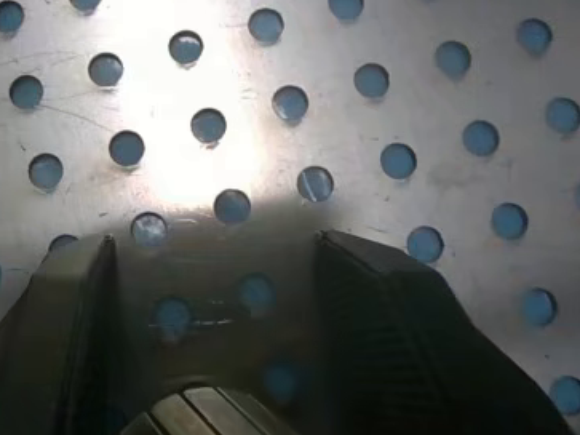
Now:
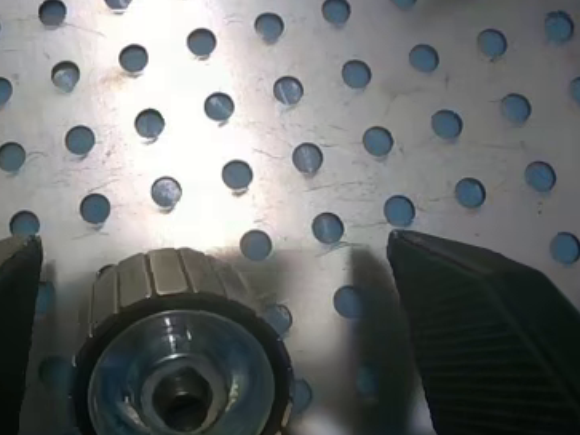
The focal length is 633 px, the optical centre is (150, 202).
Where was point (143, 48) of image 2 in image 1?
[137, 135]
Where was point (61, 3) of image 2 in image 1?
[36, 81]
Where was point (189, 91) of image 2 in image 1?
[195, 188]
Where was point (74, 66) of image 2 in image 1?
[55, 159]
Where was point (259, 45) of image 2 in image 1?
[278, 127]
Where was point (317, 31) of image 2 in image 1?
[348, 106]
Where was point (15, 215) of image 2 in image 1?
out of view
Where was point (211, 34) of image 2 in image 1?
[220, 114]
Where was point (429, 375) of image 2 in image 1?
on the gripper
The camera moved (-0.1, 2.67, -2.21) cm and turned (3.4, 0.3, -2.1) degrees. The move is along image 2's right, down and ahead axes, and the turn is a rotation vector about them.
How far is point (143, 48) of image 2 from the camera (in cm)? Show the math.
Match in image 1: (137, 135)
Lens distortion: small
With the camera's turn undone = (137, 135) rotated by (-3.4, -0.3, 2.1) degrees = (136, 172)
Shift in y = 172 - 48 = 124 px
Pixels from centre = 172 - 202 = -30 px
Depth = (focal length * move down - pixels from centre * move ahead) / shift = (633 * 2.67 - (-30) * (-2.21)) / 124 = (1690.11 - 66.3) / 124 = 1623.81 / 124 = 13.1 cm
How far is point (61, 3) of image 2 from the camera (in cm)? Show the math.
Match in image 1: (36, 81)
Lens distortion: small
With the camera's turn undone = (36, 81) rotated by (-3.4, -0.3, 2.1) degrees = (37, 115)
Shift in y = 115 - 3 = 112 px
Pixels from centre = 115 - 202 = -87 px
Depth = (focal length * move down - pixels from centre * move ahead) / shift = (633 * 2.67 - (-87) * (-2.21)) / 112 = (1690.11 - 192.27) / 112 = 1497.84 / 112 = 13.4 cm
